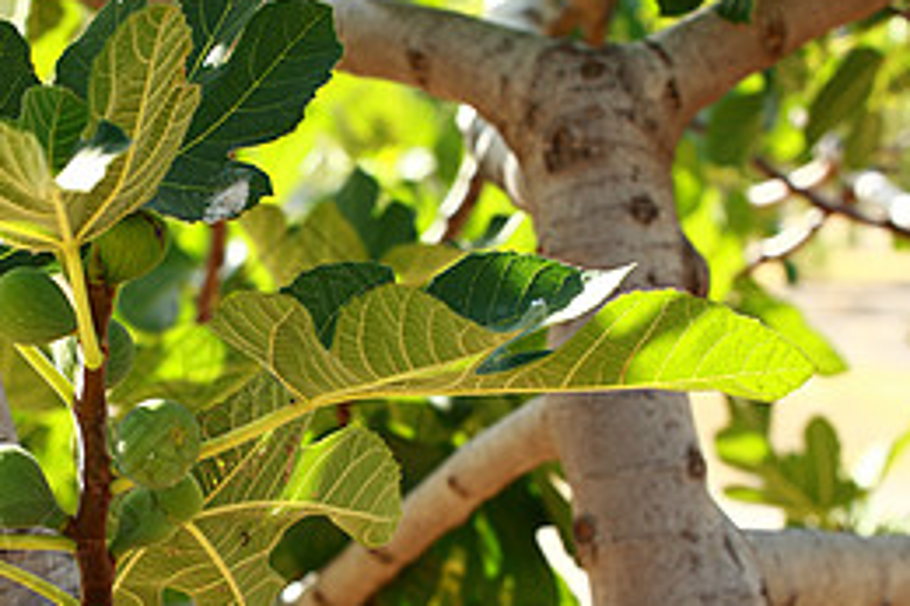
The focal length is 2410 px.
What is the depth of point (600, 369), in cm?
78.2
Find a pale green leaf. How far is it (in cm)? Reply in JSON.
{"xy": [456, 348], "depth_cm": 76.1}
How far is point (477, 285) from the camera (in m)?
0.78
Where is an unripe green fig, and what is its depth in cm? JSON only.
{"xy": [12, 488], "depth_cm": 78.1}
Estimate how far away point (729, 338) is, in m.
0.78
